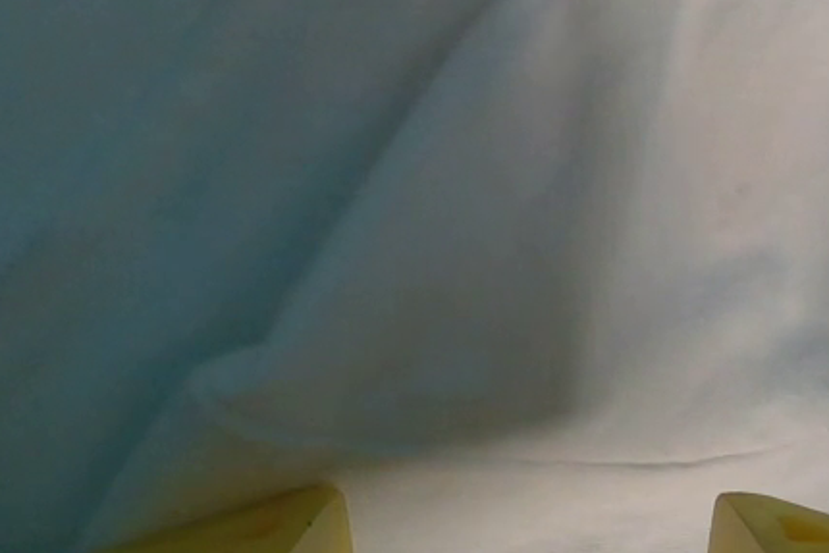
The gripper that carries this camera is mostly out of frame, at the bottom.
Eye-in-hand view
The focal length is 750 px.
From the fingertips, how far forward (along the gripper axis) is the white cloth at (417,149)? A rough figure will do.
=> 2 centimetres.
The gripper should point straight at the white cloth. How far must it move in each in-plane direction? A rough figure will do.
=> Left: 1 centimetre; up: 4 centimetres.
